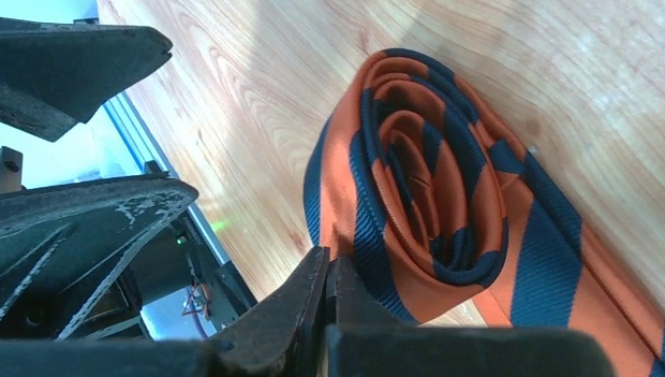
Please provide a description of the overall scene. A striped length of orange and navy fabric rests on a light wood-grain surface. Dark gripper fingers enter the view from the left and bottom edges, and some wires and other equipment are visible at the lower left.
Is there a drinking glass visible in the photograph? No, there is not.
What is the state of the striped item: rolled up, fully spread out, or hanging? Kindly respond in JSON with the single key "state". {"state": "rolled up"}
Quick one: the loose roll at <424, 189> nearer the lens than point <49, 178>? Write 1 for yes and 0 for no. 1
